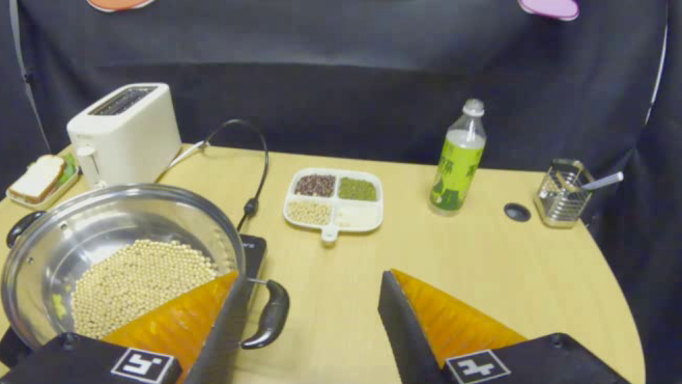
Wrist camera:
Which of these is closer to the viewer: point (250, 362) or point (389, 24)?
point (250, 362)

Tell me how far it is between point (545, 15) and point (483, 55). (Unit: mm)
206 mm

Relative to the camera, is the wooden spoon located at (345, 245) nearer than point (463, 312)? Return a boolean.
no wooden spoon in view

Is a pot visible? Return a boolean.
true

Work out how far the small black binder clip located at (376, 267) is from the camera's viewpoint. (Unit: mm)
can't see any small black binder clip

